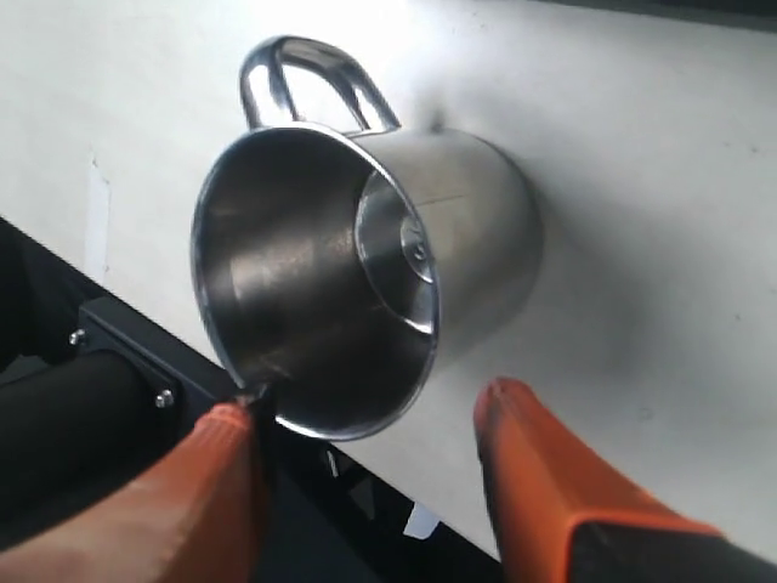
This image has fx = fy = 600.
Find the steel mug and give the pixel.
x=366, y=273

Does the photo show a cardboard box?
Nope

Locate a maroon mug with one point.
No maroon mug in view, so I can't say.

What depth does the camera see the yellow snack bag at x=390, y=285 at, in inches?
The camera can't see the yellow snack bag from here.

